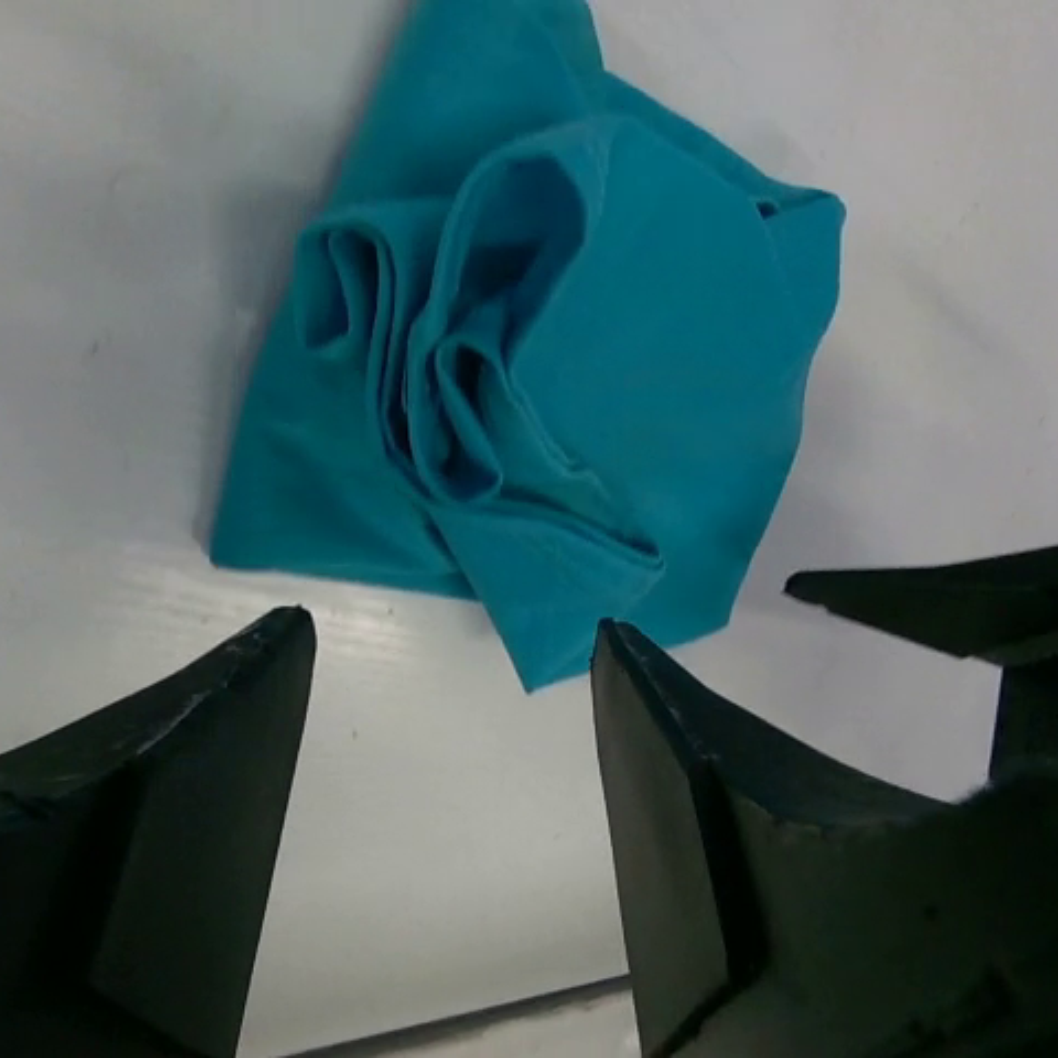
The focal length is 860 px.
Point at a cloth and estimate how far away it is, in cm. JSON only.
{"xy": [461, 441], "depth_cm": 19.8}
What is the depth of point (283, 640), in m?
0.131
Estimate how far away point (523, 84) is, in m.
0.211
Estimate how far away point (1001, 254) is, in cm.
42.1
